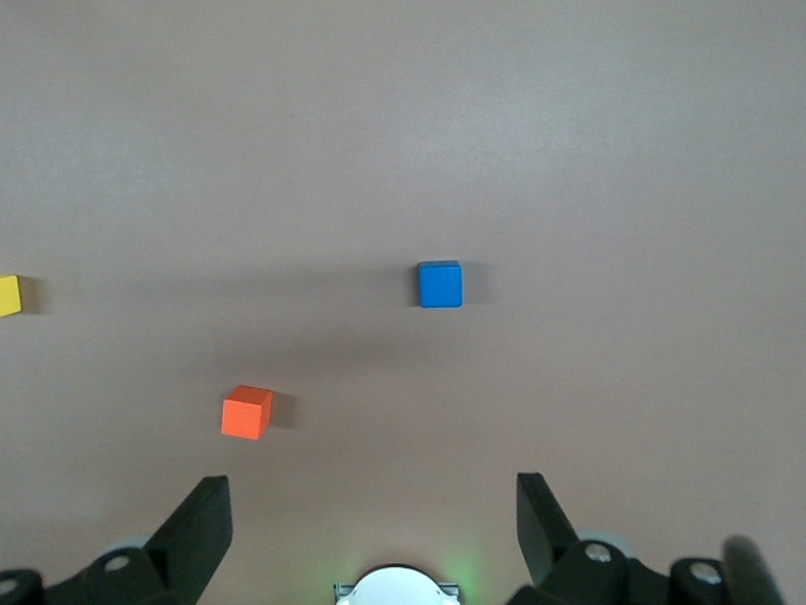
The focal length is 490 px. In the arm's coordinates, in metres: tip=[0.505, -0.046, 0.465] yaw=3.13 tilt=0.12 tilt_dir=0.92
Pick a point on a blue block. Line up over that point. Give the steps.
Blue block: pixel (440, 284)
Going straight down, the gripper lands at: (419, 278)
Gap right in the picture ≈ 0.024 m
Gap up in the picture ≈ -0.007 m
Picture right, in the arm's axes = (cos(yaw), sin(yaw)) = (cos(3.13), sin(3.13)) = (-1.000, 0.012)
Picture up, in the arm's axes = (-sin(yaw), cos(yaw)) = (-0.012, -1.000)
Move = gap right * picture right + gap up * picture up = 0.024 * (-1.000, 0.012) + (-0.007) * (-0.012, -1.000) = (-0.024, 0.007) m
Goal = tip + move = (0.505, -0.046) + (-0.024, 0.007) = (0.481, -0.039) m
Length of the move = sqrt((-0.024)^2 + 0.007^2) = 0.025 m
Already lined up (within 0.02 m)? 0.025 >= 0.02, so no
